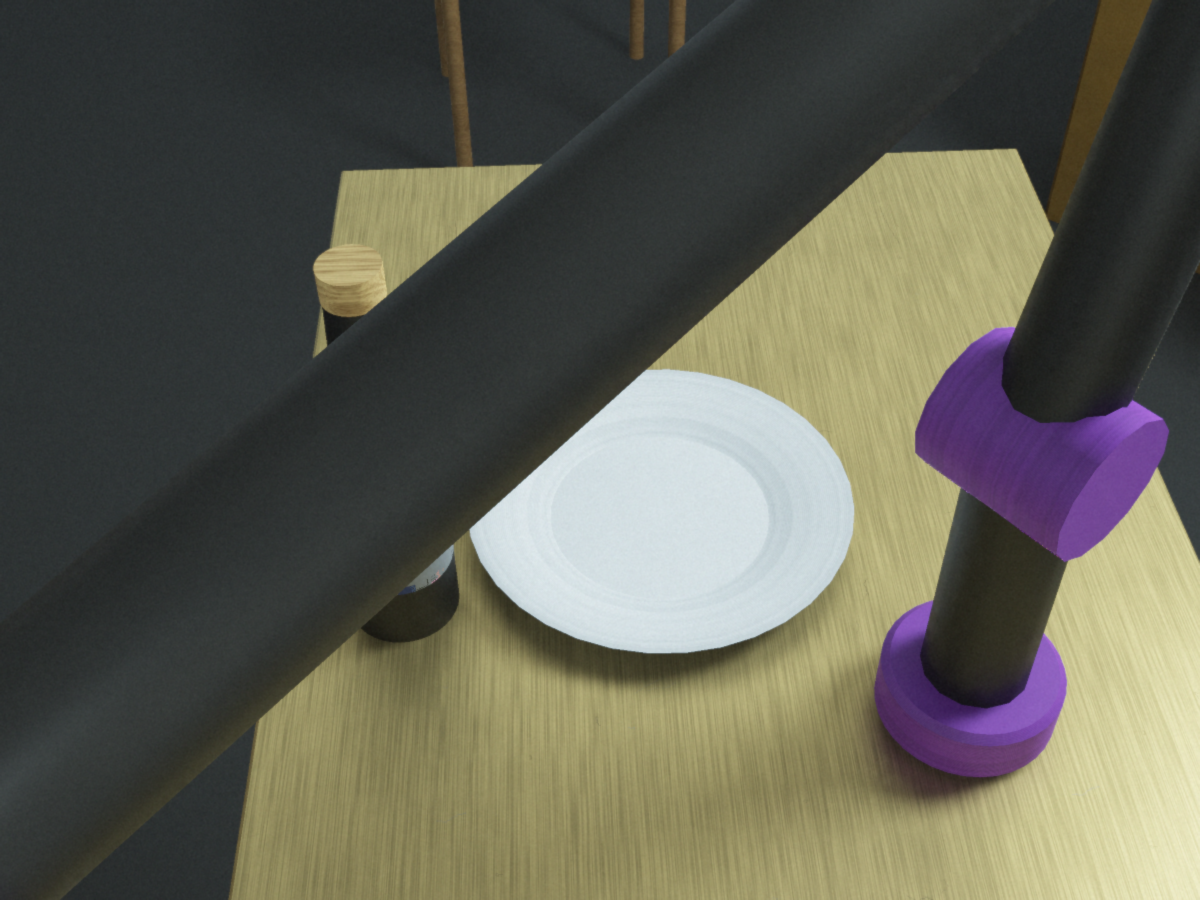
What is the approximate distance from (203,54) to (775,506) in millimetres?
2419

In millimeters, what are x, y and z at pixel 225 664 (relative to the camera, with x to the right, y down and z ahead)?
(-78, 44, 295)

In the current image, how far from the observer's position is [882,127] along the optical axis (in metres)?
0.341

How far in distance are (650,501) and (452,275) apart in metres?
0.523

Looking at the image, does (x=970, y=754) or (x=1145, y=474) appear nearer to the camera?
(x=1145, y=474)

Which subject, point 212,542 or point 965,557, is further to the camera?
point 965,557

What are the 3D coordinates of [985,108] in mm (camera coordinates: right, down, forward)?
(737, -653, 2724)

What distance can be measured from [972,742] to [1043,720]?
0.123 feet

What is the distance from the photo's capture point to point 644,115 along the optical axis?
0.327m

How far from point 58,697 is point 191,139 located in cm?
256.3

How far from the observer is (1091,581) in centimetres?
79.0

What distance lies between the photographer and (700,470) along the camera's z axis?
2.784 ft

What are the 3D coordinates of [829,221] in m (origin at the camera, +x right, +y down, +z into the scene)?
(0.166, -0.165, 1.030)

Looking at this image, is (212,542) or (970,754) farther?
(970,754)

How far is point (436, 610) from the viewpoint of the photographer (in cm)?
75.9

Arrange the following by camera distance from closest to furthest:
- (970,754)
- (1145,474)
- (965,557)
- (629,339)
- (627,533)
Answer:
(629,339), (1145,474), (965,557), (970,754), (627,533)

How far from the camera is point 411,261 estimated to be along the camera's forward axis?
3.290ft

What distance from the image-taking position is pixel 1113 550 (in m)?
0.806

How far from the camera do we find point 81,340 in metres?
2.271

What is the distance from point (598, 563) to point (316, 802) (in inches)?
7.98

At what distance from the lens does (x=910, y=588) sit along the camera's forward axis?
0.788m

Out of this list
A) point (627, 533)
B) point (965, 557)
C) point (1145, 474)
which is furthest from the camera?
point (627, 533)

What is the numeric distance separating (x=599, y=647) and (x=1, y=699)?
1.620 feet
